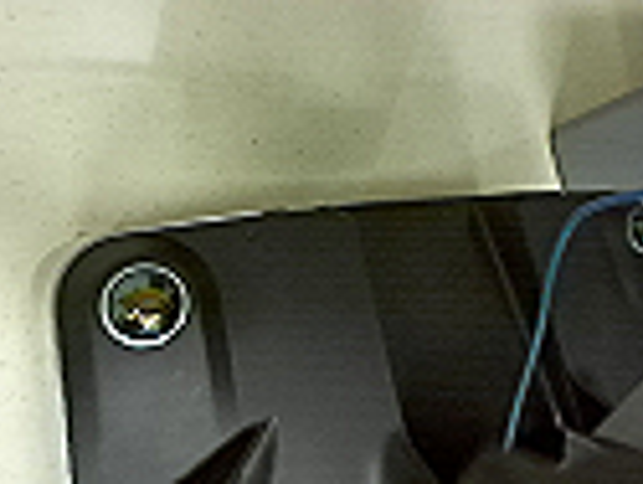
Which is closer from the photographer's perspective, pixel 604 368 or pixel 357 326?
pixel 357 326

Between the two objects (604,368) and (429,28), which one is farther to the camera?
(429,28)

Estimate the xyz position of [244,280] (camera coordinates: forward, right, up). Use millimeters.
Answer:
(352, -57, -29)

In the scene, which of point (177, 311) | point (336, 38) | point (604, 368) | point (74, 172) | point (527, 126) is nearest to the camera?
point (177, 311)

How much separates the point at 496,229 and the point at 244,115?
0.393 metres

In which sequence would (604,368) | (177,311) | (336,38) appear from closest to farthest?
(177,311), (604,368), (336,38)

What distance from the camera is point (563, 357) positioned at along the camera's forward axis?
0.447 metres

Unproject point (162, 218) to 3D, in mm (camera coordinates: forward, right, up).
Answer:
(615, -205, 30)

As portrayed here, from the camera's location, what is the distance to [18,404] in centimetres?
52.4

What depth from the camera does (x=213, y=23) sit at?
2.238 ft

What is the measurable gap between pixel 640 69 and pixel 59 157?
1.279m

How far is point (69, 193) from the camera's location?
0.579 meters

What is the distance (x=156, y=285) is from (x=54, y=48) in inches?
17.70

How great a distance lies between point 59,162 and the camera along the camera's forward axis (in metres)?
0.580

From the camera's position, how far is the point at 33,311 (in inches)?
21.45

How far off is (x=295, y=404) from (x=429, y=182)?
55.6 centimetres

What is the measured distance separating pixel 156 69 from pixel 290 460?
1.760 ft

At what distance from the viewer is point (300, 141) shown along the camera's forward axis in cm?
71.7

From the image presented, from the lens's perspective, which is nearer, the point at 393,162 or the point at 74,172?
the point at 74,172

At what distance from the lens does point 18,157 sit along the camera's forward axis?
56.4cm

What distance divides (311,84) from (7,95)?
0.399 meters

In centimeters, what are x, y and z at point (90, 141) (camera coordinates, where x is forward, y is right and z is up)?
(59.7, -28.7, 12.5)

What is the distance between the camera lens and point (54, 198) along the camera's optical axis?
57.1cm
